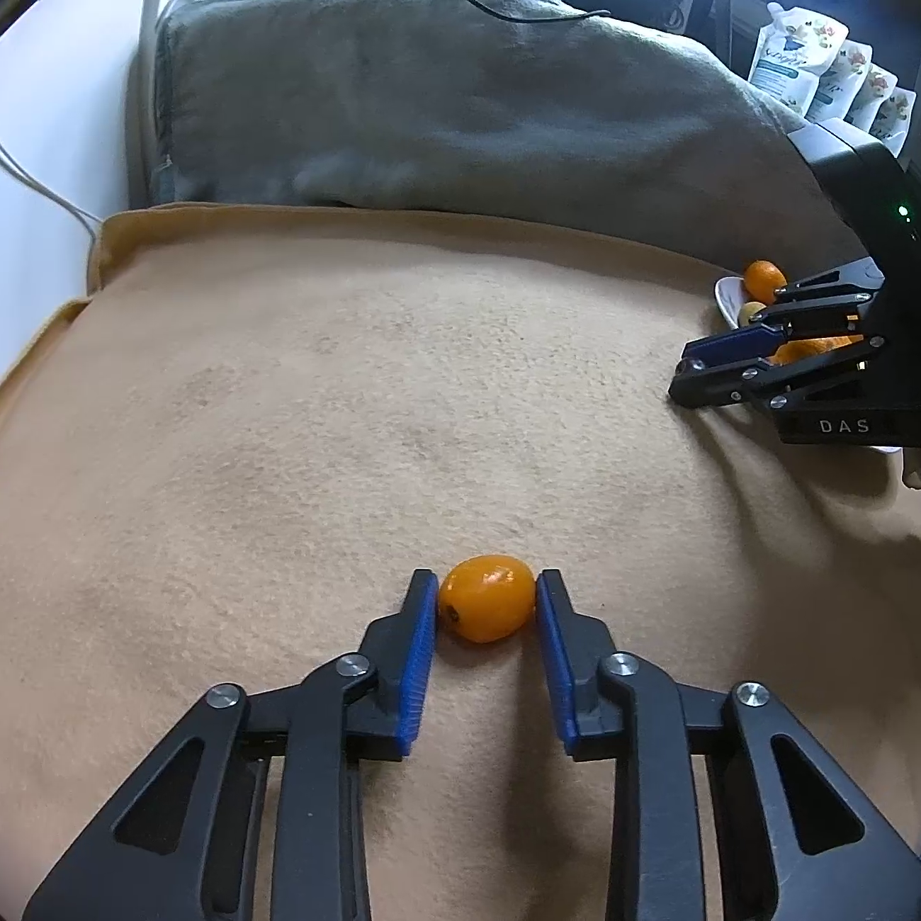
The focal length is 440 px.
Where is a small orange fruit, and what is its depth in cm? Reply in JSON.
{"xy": [487, 599], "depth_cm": 10.8}
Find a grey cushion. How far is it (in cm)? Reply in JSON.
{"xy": [468, 121], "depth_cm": 20.2}
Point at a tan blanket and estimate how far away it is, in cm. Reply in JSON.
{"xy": [355, 440], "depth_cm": 15.2}
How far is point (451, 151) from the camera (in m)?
0.21
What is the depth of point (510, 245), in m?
0.27
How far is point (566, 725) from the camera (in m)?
0.07
